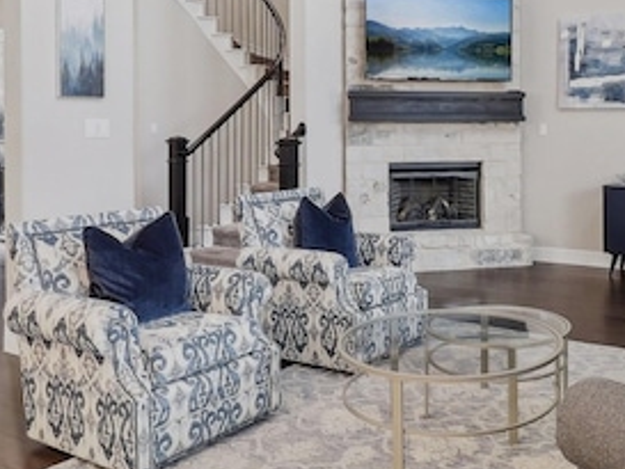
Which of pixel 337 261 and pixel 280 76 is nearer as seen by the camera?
pixel 337 261

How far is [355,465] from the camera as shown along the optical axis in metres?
2.86

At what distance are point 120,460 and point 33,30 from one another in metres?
2.83

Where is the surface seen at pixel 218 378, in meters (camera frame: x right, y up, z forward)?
(-0.34, -0.55, 3.11)

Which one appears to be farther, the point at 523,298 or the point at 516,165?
the point at 516,165

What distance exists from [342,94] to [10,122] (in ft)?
9.38

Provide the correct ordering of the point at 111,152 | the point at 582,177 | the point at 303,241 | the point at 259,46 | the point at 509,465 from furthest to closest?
the point at 259,46 > the point at 582,177 > the point at 111,152 > the point at 303,241 > the point at 509,465

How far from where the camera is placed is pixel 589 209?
6535 mm

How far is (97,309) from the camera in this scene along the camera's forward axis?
2.89 meters

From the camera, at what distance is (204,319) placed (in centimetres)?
323

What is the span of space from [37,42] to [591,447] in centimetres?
415

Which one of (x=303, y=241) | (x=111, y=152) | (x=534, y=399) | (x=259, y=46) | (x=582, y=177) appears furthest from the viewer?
(x=259, y=46)

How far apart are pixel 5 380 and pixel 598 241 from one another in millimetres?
4730

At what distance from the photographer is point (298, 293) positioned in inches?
158

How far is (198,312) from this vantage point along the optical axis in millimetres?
3461

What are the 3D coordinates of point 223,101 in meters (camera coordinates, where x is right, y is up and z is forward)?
(-0.86, 1.36, 7.82)

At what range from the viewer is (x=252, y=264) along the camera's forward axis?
13.6 feet

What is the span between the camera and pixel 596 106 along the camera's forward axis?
6355 millimetres

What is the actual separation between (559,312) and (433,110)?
2390 millimetres

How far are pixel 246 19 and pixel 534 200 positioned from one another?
3.85 meters

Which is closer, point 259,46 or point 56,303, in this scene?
point 56,303

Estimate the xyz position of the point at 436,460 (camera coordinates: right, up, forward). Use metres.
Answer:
(0.47, -0.84, 2.83)

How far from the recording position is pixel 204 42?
7.70m
